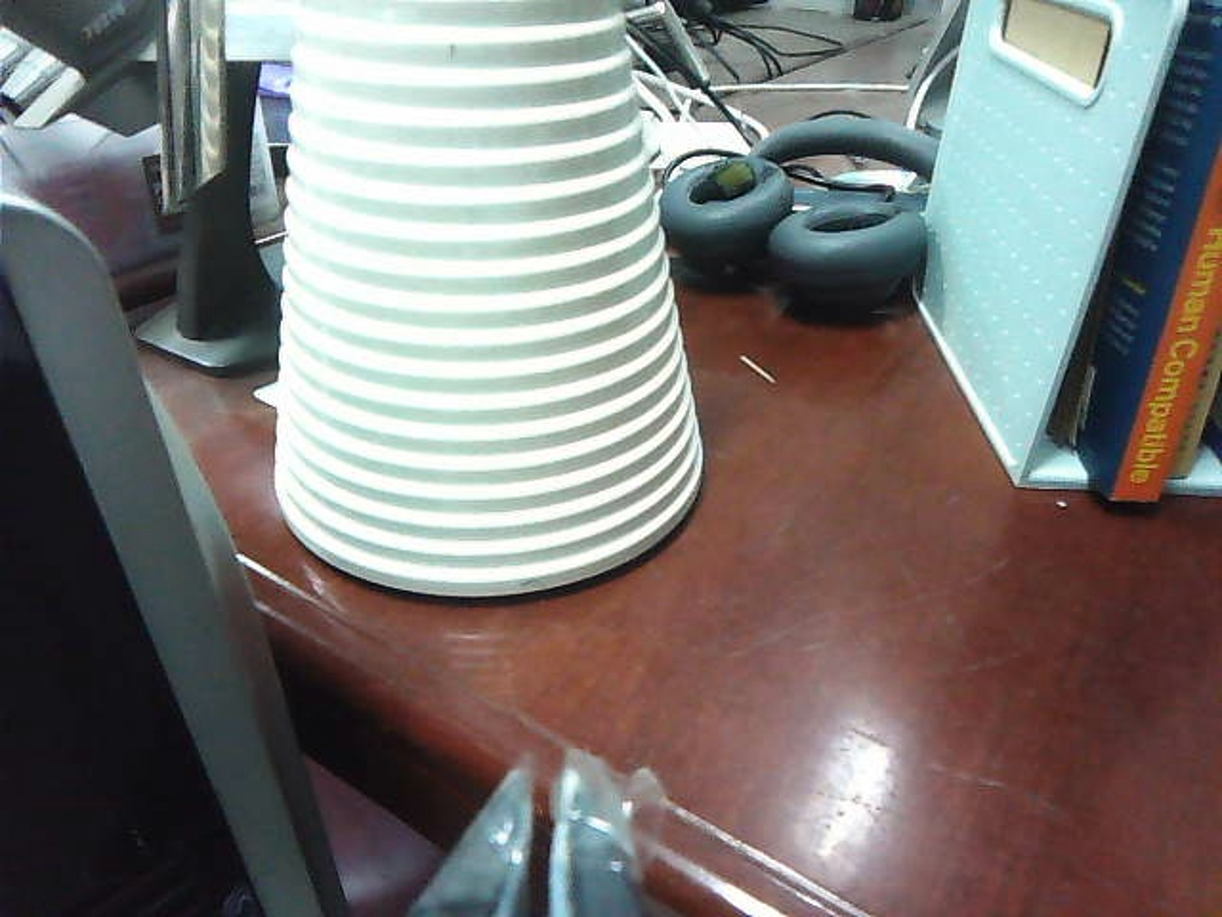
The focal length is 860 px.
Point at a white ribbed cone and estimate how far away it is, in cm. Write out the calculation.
Pixel: (489, 438)
Endpoints: (285, 298), (673, 298)
Size in pixels = 673 − 285 = 388 px
Real size ≈ 14.0 cm
Distance = focal length × real size / size in pixels = 860 × 14.0 / 388 = 31.0 cm
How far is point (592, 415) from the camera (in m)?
0.305
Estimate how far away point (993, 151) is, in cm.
42.3
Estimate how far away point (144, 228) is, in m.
0.529
